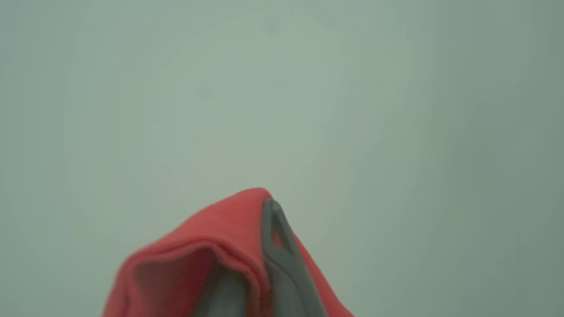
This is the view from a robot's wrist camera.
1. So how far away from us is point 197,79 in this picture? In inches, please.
19.8 in.
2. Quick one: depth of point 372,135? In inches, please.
22.8 in.
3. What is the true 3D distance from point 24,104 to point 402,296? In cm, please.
72.2 cm.
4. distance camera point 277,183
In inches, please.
20.9 in.
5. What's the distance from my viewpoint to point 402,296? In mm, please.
580 mm.
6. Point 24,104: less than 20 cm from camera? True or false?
False.
